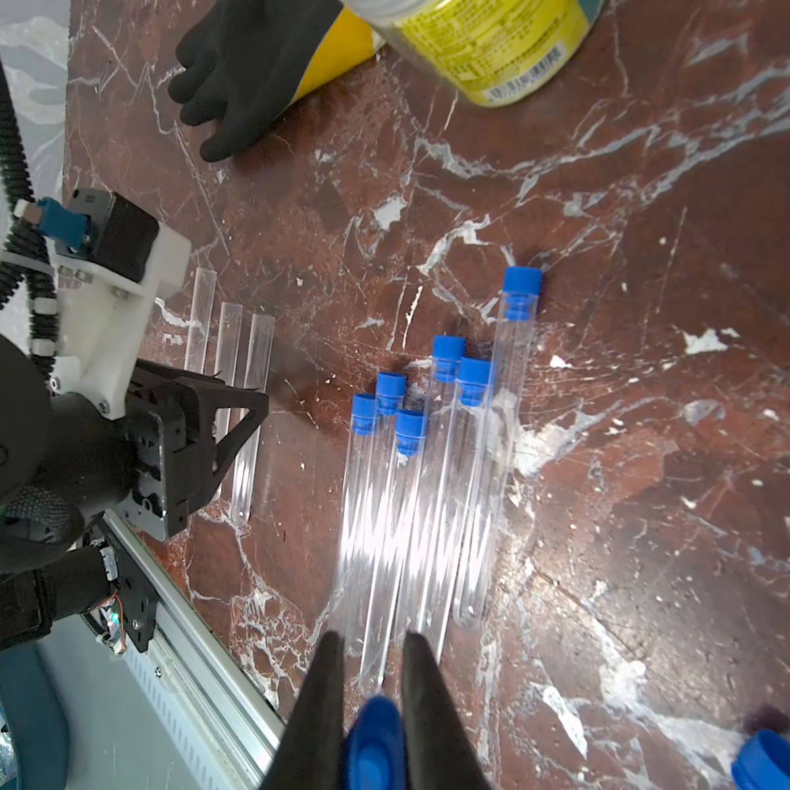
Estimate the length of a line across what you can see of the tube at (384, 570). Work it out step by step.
Real span ≈ 16.8 cm
Edges: (361, 691), (416, 410)
Span in pixels = √((416 − 361)² + (691 − 410)²) = 286 px
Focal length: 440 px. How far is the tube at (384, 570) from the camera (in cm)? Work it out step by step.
Distance from the camera = focal length × real span / span in pixels = 440 × 16.8 / 286 = 25.8 cm
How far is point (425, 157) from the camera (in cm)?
22.7
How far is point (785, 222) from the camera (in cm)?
14.3
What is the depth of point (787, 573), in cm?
14.8
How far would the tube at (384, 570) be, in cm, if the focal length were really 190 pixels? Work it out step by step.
Distance from the camera = focal length × real span / span in pixels = 190 × 16.8 / 286 = 11.2 cm
